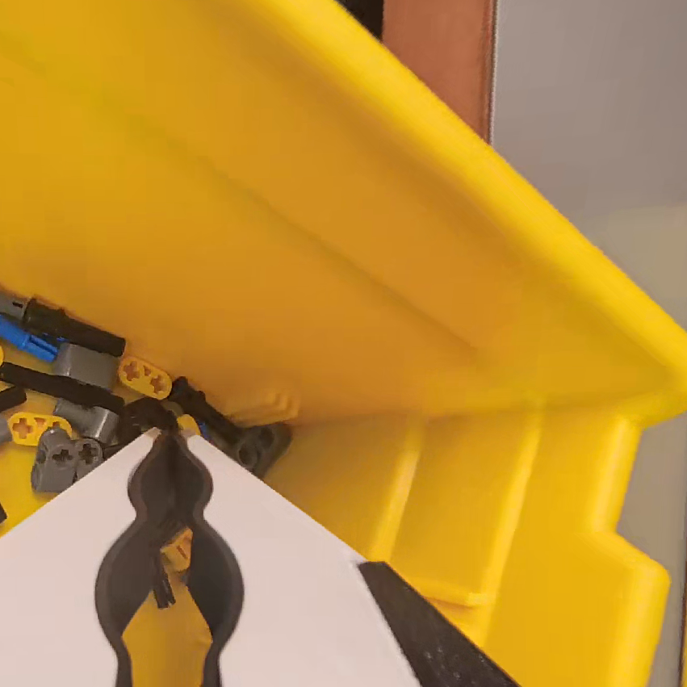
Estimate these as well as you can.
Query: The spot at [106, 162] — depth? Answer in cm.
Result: Somewhere near 9.8cm.
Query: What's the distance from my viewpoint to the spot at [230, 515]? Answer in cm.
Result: Depth: 10.1cm.
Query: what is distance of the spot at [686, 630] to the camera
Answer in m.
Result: It's about 0.203m away.
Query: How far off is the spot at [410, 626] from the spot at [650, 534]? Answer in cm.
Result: Close to 13.5cm.
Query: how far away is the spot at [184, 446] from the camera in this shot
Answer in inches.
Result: The spot at [184, 446] sits about 4.7in away.
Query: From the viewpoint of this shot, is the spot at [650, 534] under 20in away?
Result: Yes.
